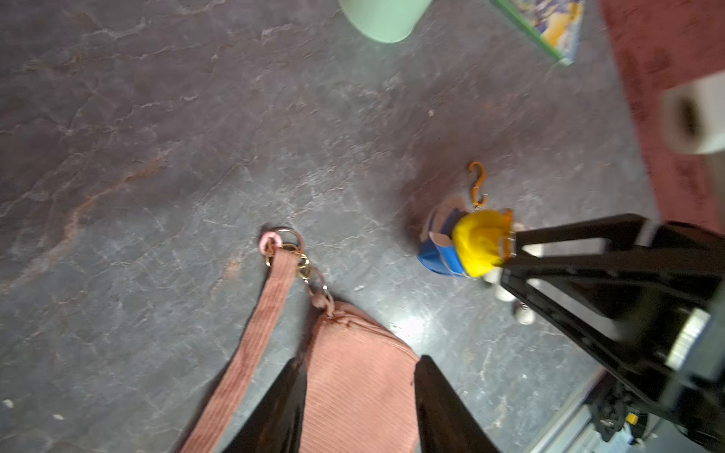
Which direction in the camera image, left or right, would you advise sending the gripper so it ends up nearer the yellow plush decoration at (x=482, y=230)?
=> right
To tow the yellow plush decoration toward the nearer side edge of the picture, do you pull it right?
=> yes
